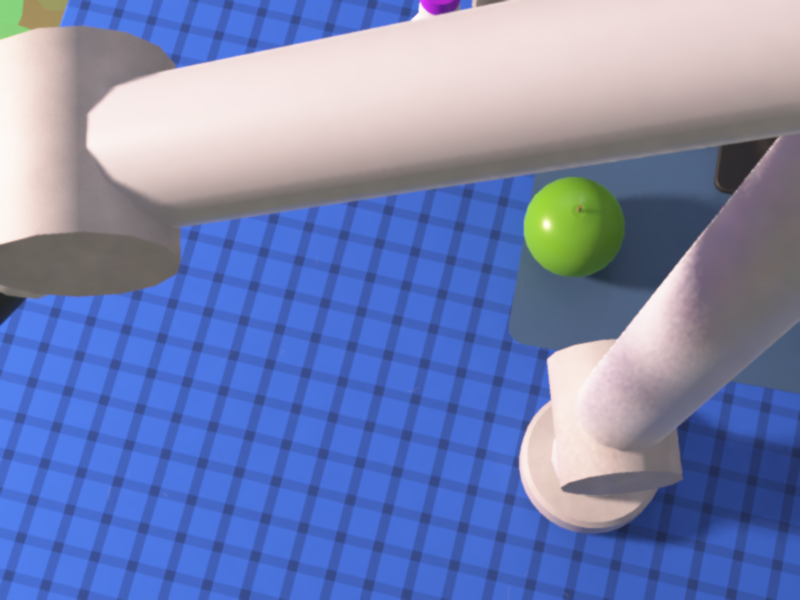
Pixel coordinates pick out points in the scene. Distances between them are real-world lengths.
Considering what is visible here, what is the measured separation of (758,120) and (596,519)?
69.5cm

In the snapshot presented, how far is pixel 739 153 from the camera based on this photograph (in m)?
1.296

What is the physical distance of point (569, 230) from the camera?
3.966 feet

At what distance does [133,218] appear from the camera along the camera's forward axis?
2.048ft

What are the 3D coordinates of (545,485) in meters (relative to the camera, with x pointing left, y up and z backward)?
(-0.112, -0.143, -1.188)

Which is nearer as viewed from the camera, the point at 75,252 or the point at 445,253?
the point at 75,252

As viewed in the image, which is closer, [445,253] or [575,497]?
[575,497]

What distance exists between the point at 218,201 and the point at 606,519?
0.644 m

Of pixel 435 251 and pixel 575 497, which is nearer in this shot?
pixel 575 497

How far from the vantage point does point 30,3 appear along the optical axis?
2280 millimetres

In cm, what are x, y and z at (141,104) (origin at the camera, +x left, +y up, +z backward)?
(10.4, 7.8, -61.7)

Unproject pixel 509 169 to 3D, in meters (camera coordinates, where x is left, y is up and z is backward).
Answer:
(-0.041, 0.048, -0.569)

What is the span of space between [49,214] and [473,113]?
180 millimetres

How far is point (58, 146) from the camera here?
2.044 feet

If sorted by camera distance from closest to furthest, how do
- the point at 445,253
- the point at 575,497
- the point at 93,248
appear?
the point at 93,248 < the point at 575,497 < the point at 445,253

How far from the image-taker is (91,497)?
1.223 meters

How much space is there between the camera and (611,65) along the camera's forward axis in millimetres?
529

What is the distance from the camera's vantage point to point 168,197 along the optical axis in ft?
2.029

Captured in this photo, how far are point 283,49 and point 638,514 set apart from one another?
693 millimetres

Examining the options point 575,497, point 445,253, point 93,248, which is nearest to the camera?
point 93,248

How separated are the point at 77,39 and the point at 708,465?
29.17 inches

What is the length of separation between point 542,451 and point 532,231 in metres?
0.176

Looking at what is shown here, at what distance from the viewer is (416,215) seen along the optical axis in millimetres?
1292
